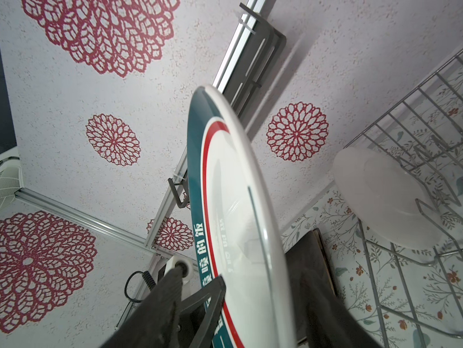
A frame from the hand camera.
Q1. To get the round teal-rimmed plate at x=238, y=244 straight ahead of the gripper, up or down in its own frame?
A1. Down

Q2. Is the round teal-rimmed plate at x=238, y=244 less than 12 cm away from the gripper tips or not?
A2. Yes

